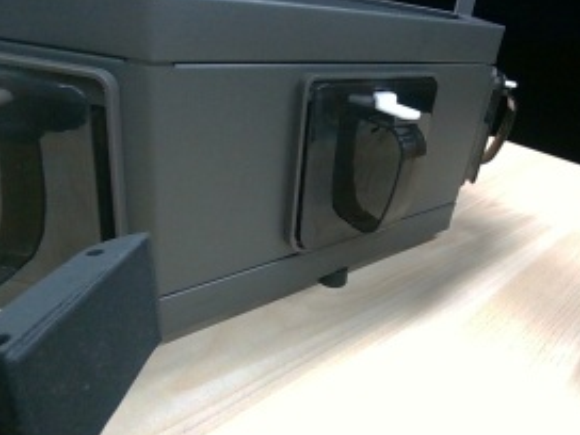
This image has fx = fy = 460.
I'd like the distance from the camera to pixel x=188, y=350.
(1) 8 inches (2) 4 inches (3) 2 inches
(1)

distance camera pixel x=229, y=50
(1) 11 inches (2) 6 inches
(2)

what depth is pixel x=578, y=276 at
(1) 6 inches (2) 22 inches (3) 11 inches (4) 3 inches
(3)

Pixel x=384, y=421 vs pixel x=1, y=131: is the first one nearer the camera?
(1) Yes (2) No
(2)

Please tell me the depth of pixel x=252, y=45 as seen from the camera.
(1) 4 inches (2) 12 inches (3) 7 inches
(3)

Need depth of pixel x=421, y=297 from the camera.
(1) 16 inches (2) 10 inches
(2)

